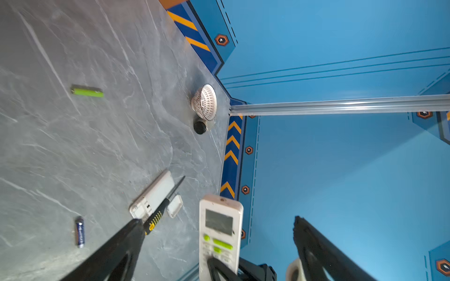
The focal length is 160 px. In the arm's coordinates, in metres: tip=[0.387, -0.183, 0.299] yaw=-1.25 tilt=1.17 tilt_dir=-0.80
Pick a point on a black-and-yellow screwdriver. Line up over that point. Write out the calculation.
Black-and-yellow screwdriver: pixel (150, 223)
Where the gripper would land: (26, 173)
Gap right in the picture: about 0.180 m
Gap up in the picture: about -0.153 m
Picture right, in the arm's axes = (cos(yaw), sin(yaw)) = (cos(-1.25), sin(-1.25)) = (0.315, -0.949)
Picture up, in the arm's axes = (-sin(yaw), cos(yaw)) = (0.949, 0.315)
Move = gap right * picture right + gap up * picture up = 0.180 * (0.315, -0.949) + (-0.153) * (0.949, 0.315) = (-0.088, -0.219) m
Target = tip + move = (0.387, -0.183) + (-0.088, -0.219) = (0.299, -0.402) m
Length of the move = sqrt((-0.088)^2 + (-0.219)^2) = 0.236 m
Lined up before moving (within 0.02 m)? 0.236 >= 0.02, so no
